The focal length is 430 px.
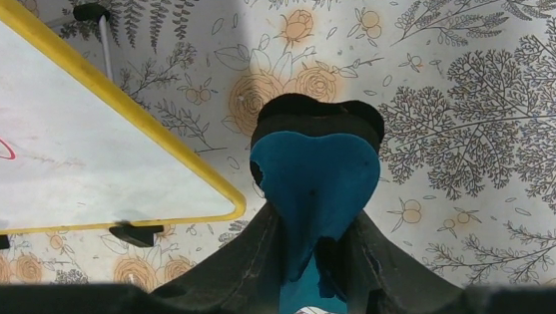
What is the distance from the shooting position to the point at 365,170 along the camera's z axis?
0.113 meters

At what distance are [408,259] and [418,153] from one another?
171 mm

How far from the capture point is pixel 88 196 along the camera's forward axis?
26.2 centimetres

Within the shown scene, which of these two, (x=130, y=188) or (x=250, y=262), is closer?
(x=250, y=262)

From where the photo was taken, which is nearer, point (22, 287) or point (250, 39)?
point (22, 287)

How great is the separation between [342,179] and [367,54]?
160 mm

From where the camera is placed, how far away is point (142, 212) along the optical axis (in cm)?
27.6

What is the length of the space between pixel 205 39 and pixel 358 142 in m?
0.206

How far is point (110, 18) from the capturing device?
1.034ft

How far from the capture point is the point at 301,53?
26.9 centimetres

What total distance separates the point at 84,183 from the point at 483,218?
22.6cm

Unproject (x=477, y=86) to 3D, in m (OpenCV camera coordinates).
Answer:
(0.113, -0.040, 0.235)

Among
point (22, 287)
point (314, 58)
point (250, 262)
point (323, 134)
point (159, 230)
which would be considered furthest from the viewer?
point (159, 230)

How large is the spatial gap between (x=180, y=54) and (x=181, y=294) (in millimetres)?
249

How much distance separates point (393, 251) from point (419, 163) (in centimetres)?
16.7

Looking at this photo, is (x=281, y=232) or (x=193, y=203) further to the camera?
(x=193, y=203)

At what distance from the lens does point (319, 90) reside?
26.8cm

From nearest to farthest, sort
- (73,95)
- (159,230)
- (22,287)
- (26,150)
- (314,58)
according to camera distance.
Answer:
(22,287)
(73,95)
(26,150)
(314,58)
(159,230)

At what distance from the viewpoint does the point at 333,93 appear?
26.5 centimetres

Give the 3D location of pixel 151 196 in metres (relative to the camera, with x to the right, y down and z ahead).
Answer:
(-0.071, 0.023, 0.251)

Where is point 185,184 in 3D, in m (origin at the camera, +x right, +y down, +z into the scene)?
(-0.048, 0.015, 0.230)

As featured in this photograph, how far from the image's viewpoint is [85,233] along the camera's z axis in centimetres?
35.4

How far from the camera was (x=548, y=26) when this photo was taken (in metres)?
0.218
